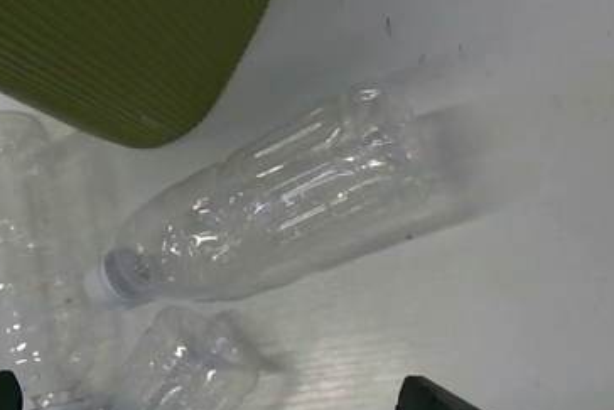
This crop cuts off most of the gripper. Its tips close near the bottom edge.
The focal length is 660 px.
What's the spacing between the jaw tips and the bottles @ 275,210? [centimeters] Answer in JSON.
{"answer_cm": 18.5}
